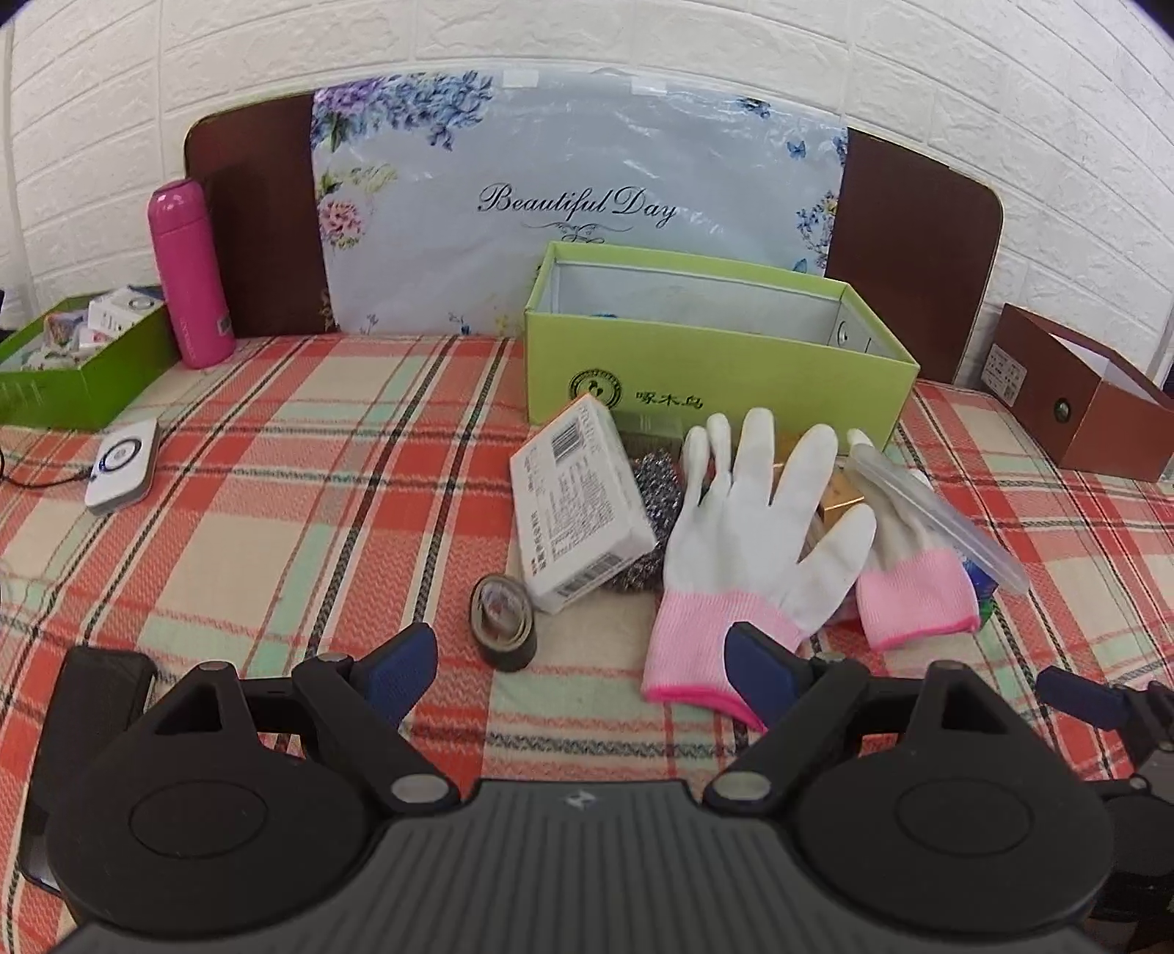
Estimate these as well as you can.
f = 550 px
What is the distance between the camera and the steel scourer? 28.4 centimeters
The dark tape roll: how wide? 3.0 centimeters
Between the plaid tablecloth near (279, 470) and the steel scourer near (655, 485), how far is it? 24.7 centimeters
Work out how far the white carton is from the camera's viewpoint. 26.8 centimeters
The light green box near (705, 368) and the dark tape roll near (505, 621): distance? 20.6 centimeters
